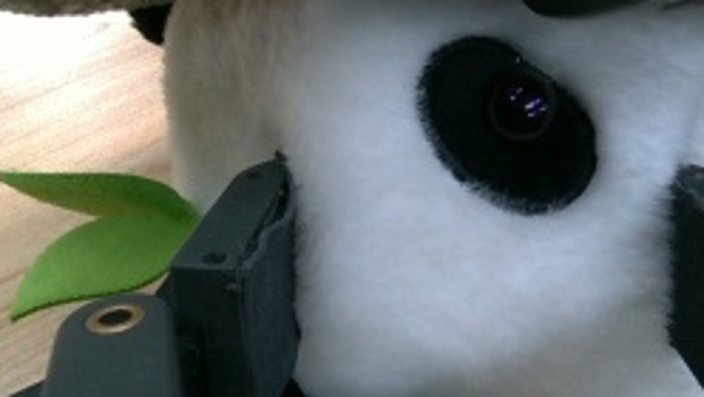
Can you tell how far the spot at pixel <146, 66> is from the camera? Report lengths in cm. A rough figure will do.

Roughly 20cm from the viewpoint.

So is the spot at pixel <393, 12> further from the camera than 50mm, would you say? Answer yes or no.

yes

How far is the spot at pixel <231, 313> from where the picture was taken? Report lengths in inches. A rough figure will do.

I'd estimate 3in.

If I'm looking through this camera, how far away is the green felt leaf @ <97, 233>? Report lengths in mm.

112mm, roughly.

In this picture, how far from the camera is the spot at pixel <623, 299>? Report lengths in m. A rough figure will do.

I'd say 0.08m.

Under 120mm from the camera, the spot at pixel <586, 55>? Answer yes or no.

yes

